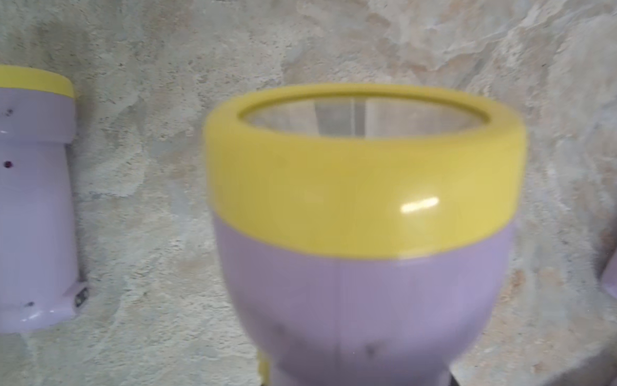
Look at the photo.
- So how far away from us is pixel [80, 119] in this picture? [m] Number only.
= 0.225
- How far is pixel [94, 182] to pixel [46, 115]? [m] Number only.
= 0.044
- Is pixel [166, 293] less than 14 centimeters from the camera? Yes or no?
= no
